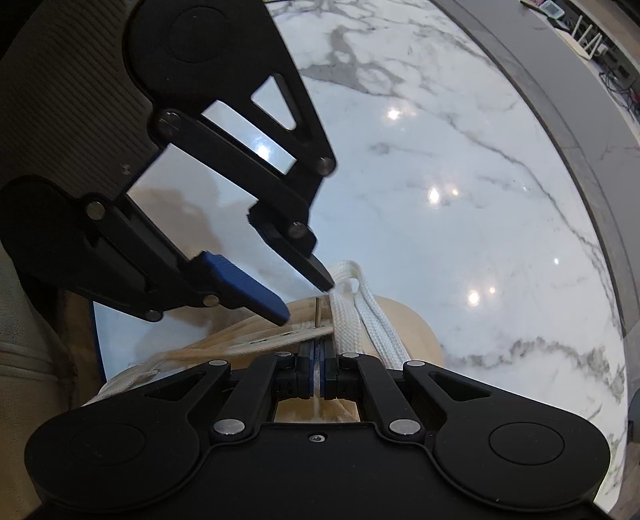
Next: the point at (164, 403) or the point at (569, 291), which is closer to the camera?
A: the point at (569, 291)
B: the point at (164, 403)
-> B
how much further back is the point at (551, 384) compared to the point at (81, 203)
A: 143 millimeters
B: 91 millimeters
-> A
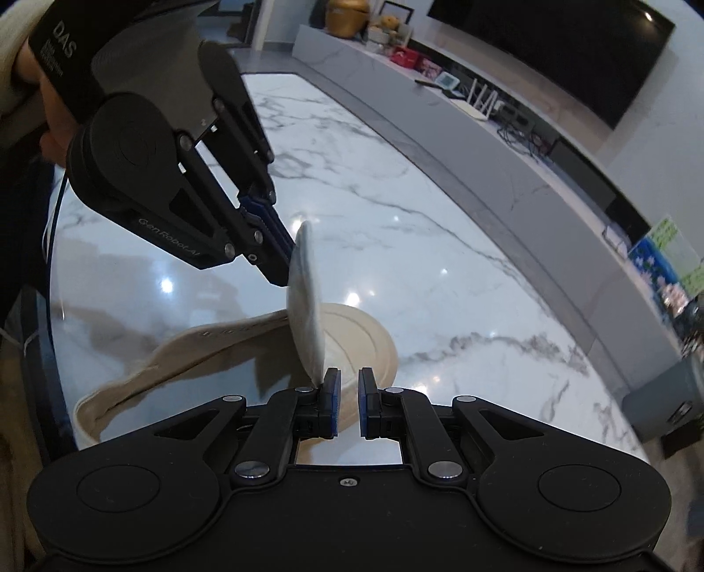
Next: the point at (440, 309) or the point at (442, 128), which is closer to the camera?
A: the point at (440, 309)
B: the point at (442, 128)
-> A
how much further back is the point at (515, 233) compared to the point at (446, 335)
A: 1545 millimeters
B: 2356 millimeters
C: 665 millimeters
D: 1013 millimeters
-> D
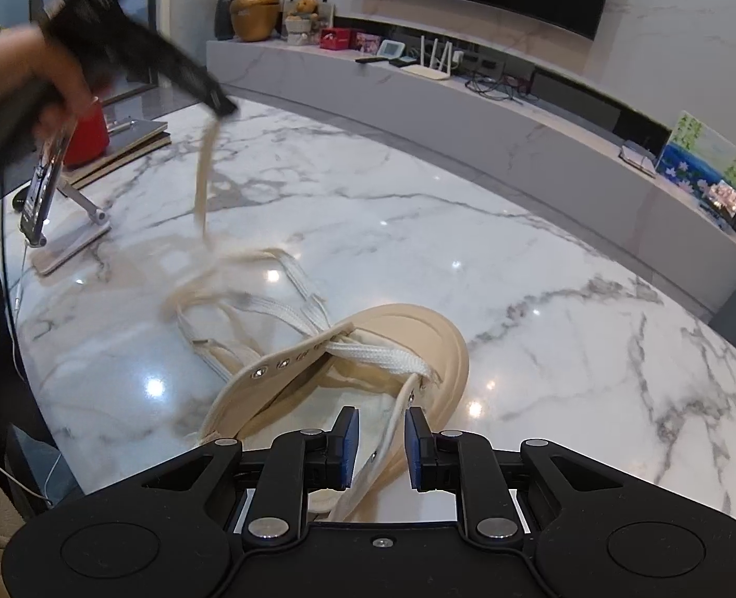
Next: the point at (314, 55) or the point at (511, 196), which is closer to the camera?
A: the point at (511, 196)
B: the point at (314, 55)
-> A
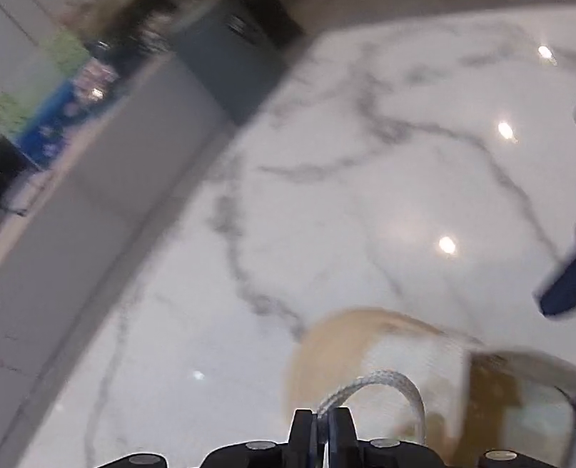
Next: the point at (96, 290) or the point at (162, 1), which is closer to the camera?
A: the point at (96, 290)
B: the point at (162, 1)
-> A
